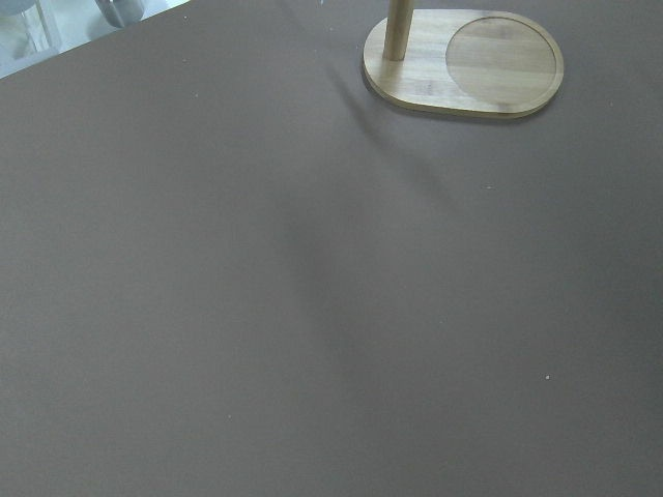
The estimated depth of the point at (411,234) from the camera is 47 centimeters.
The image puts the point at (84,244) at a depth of 47 centimeters.
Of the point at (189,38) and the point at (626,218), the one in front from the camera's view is the point at (626,218).
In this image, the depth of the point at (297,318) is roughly 45 centimeters.
